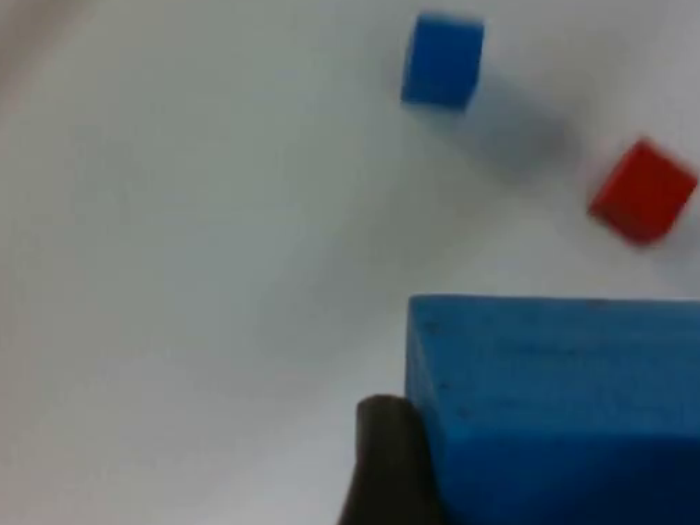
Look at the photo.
**Question:** In the wrist camera image, does the small blue cube seen at <443, 63> need to be moved right or left to be at the small red cube seen at <646, 189>?
**Answer:** right

**Question:** Which vertical direction in the frame gets the small red cube seen at <646, 189> over to the small blue cube seen at <443, 63>?
**Answer:** up

**Question:** Imagine the robot picked up the large blue block seen at <570, 411> and placed it at the small blue cube seen at <443, 63>. Would it have moved the object closer to the camera or farther from the camera?
**Answer:** farther

**Question:** Relative to where the large blue block seen at <570, 411> is, is the small red cube seen at <646, 189> farther from the lens or closer to it?
**Answer:** farther

